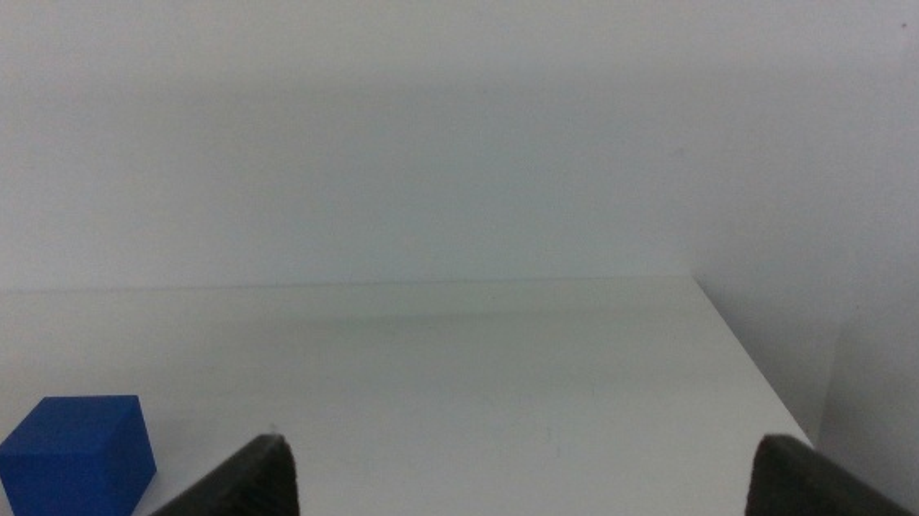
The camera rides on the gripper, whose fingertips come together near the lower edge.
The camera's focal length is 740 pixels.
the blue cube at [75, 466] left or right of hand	left
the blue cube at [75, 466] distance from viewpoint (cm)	35
